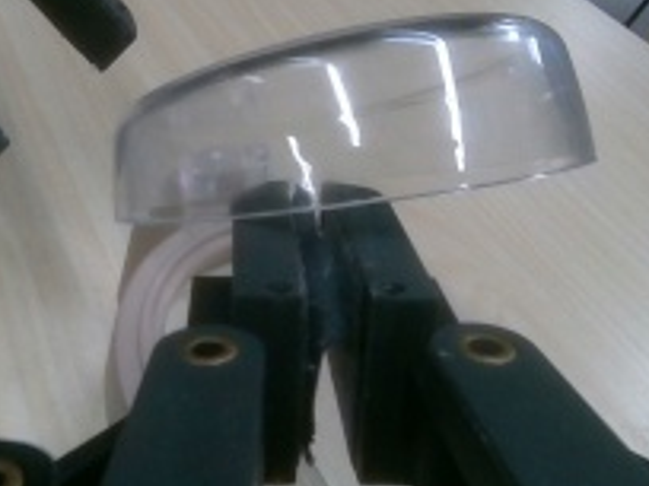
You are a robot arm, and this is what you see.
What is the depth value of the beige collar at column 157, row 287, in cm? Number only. 12.5
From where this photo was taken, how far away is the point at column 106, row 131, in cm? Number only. 30.4
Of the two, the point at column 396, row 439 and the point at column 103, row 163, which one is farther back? point at column 103, row 163
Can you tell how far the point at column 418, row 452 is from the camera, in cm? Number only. 7.8
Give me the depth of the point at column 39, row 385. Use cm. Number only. 21.3
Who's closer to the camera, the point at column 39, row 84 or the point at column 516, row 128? point at column 516, row 128
